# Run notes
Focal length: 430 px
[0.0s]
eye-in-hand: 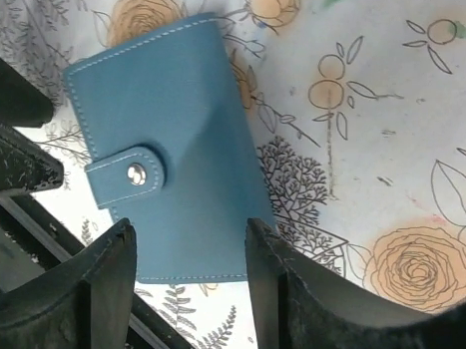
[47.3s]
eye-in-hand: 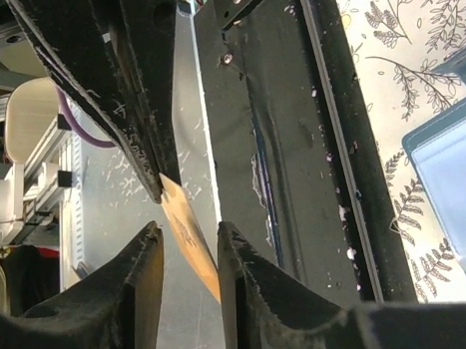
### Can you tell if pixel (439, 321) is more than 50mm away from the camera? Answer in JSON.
{"value": false}

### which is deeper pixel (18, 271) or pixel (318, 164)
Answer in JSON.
{"value": "pixel (18, 271)"}

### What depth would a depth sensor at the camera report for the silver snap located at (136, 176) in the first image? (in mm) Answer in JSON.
{"value_mm": 178}

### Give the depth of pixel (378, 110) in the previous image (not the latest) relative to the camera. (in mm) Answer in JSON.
{"value_mm": 161}

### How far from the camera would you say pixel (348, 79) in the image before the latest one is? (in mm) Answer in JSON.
{"value_mm": 162}

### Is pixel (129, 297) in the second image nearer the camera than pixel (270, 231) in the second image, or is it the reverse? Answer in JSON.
{"value": "pixel (129, 297) in the second image"}

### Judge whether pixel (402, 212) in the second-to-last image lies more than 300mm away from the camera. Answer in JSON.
{"value": false}

